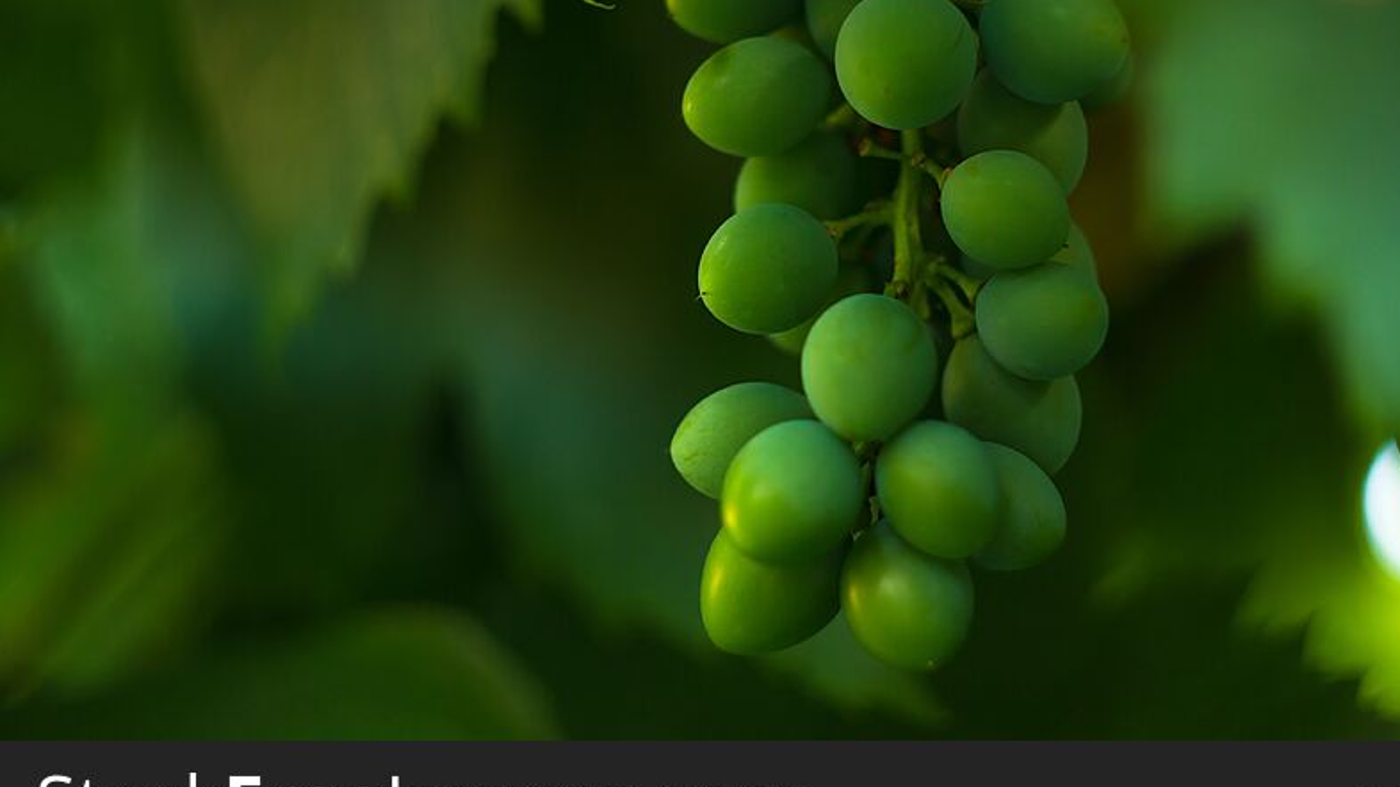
What's the z-distance of the green grape at 905,600 from the camera (centimetres)? Round it.
~25 cm
What's the z-distance of the surface at 740,613 from the camera (centimetres)? Round it.
~25 cm
What's the z-distance of the surface at 838,333 from the camera (centimetres)? Round it.
~25 cm
